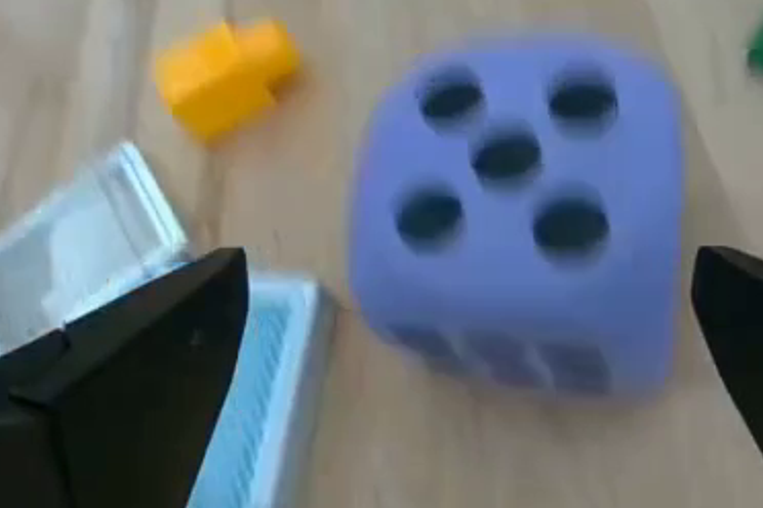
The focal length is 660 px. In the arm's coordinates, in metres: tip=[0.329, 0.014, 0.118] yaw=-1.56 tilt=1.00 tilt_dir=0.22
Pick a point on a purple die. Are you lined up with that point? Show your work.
Purple die: at (515, 212)
Spot straight below the gripper: (529, 381)
Error right in the image ≈ 0.005 m, after correcting for the viewing angle (in raw pixels, the point is left of the landing spot)
Error up in the image ≈ 0.029 m
Image right, in the arm's axes = (cos(yaw), sin(yaw)) = (cos(-1.56), sin(-1.56)) = (0.011, -1.000)
Image up, in the arm's axes = (-sin(yaw), cos(yaw)) = (1.000, 0.011)
Move = error right × image right + error up × image up = 0.005 × (0.011, -1.000) + 0.029 × (1.000, 0.011) = (0.029, -0.005) m
Goal = tip + move = (0.329, 0.014) + (0.029, -0.005) = (0.358, 0.009) m
Distance to move = √(0.029² + (-0.005)²) = 0.029 m
Lined up (within 0.02 m)? 0.029 ≥ 0.02, so no
